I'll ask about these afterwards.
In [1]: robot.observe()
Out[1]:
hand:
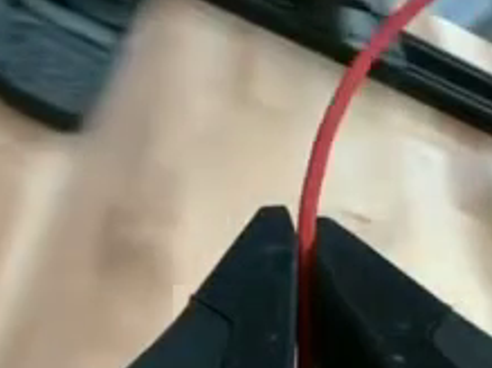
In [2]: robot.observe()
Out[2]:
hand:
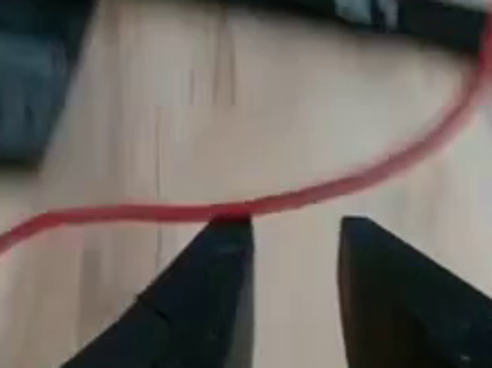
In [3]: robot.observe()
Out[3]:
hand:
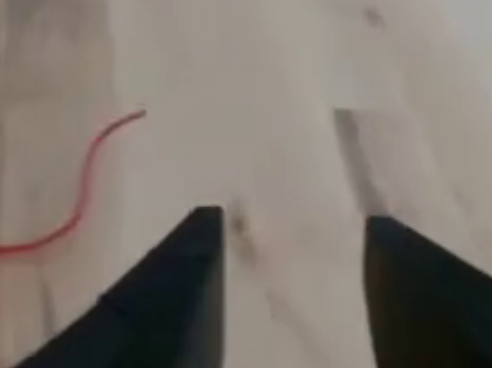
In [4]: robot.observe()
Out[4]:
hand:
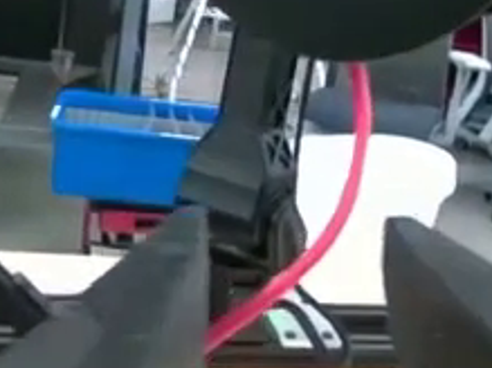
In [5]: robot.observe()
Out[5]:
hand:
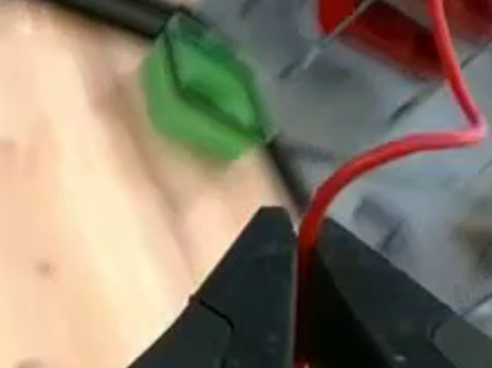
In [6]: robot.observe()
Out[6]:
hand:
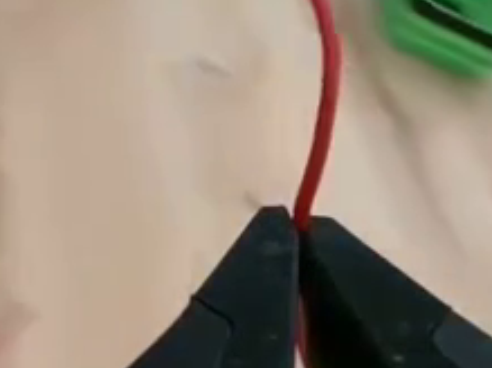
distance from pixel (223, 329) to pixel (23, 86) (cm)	31.9
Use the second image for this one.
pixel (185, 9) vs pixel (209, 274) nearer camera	pixel (209, 274)
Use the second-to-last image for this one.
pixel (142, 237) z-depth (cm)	52.0
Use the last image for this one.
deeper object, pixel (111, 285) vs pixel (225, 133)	pixel (225, 133)
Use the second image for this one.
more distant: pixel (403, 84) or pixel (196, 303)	pixel (403, 84)
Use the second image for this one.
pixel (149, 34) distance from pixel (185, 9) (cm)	4.7
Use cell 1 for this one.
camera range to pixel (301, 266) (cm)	9.1
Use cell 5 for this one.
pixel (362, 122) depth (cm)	358.9
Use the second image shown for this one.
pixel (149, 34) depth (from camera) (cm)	46.4
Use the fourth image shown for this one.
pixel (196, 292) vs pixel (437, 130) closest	pixel (196, 292)
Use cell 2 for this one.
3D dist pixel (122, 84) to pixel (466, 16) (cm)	31.2
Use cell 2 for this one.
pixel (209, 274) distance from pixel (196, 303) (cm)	0.8
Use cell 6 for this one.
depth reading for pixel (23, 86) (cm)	36.2
